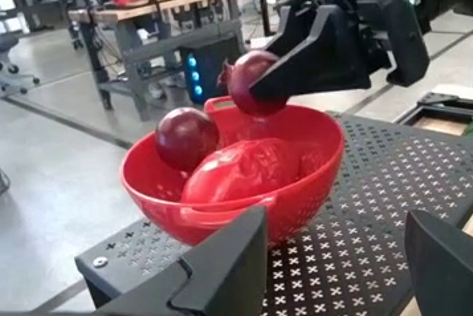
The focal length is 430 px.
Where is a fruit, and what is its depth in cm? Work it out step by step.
Location: (187, 130)
Edge pixels: (163, 159), (207, 115)
Size in the image = √((207 − 163)² + (159 − 115)²) = 62 px
Physical size ≈ 4.6 cm
Depth = focal length × physical size ÷ size in the image = 430 × 4.6 ÷ 62 = 31.9 cm
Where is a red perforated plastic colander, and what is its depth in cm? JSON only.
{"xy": [302, 125], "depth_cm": 34.8}
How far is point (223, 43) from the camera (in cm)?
382.6
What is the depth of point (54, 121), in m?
3.800
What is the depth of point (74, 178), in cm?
273.2
